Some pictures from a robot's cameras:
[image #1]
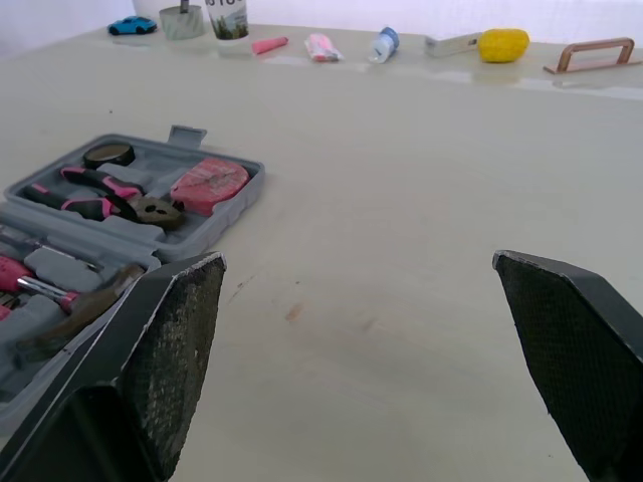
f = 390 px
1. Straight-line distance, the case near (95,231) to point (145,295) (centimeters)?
Approx. 24.6 cm.
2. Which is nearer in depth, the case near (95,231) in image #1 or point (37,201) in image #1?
The case near (95,231) in image #1.
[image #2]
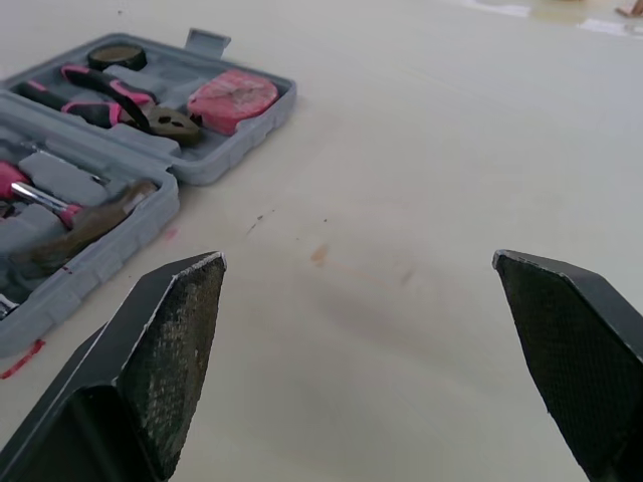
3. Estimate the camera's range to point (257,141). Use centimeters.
Approx. 26.1 cm.
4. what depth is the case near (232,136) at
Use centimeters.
Approx. 24.7 cm.
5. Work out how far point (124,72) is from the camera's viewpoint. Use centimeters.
Approx. 30.1 cm.
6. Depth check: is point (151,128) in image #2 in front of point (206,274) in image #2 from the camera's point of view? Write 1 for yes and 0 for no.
0
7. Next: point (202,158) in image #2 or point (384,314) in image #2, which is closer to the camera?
Point (384,314) in image #2.
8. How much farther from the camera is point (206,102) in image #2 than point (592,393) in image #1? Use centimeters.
20.0 cm.
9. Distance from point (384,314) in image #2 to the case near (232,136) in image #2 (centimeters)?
Approx. 14.6 cm.
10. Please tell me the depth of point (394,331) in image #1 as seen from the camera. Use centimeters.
Approx. 22.1 cm.
